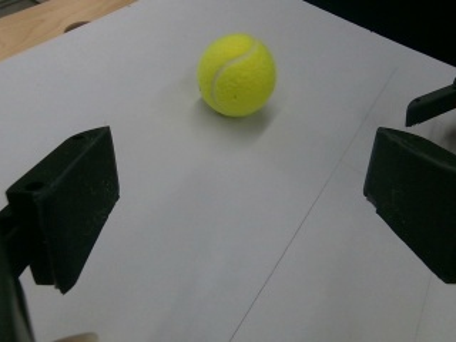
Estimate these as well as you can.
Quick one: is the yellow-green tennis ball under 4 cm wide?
No
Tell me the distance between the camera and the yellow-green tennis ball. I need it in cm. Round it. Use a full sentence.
The depth of the yellow-green tennis ball is 23 cm.
